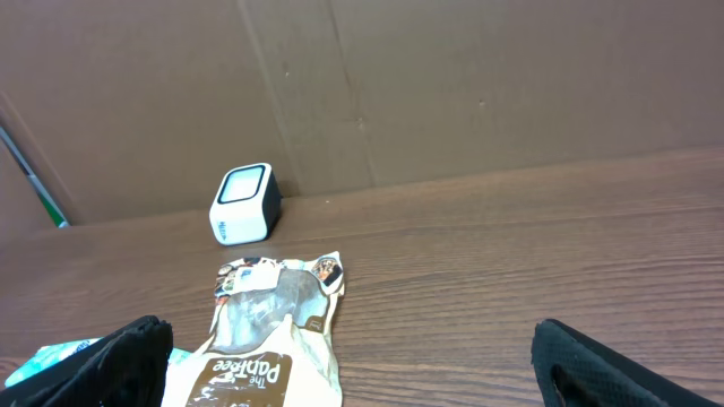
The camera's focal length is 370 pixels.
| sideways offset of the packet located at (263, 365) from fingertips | 7.6 centimeters left |
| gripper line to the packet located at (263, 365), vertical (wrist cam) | 16.5 centimeters down |
